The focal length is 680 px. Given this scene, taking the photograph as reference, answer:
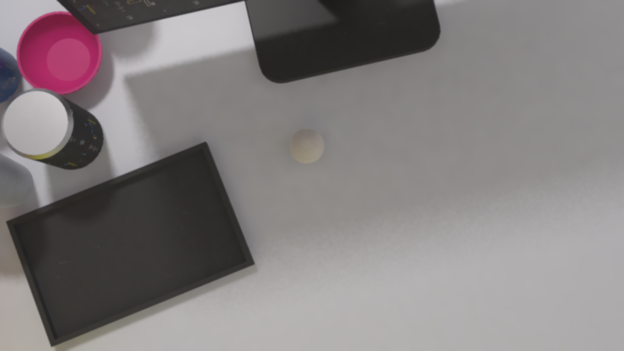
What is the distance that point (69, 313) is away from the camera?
2.565ft

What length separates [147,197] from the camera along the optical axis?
2.606 feet

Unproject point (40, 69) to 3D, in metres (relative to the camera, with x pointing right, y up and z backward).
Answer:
(-0.321, 0.125, -0.803)

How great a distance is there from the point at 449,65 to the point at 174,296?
41.9 cm

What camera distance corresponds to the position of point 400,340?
780mm

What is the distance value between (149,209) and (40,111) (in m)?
0.168

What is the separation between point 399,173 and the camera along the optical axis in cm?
79.9

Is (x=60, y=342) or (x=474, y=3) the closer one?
(x=60, y=342)

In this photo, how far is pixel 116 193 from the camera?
0.795 m

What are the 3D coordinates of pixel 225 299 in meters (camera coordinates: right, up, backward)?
(-0.100, -0.143, -0.785)

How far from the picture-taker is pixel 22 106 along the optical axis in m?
0.697

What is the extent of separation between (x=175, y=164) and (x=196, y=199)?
4.9cm

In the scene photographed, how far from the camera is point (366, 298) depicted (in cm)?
78.5

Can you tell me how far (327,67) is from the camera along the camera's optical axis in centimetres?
80.1

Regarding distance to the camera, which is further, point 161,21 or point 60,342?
point 161,21

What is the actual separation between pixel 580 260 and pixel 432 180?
0.193 meters

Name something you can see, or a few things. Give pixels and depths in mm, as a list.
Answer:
- bowl (58, 53): 811 mm
- can (51, 129): 694 mm
- tray (129, 244): 789 mm
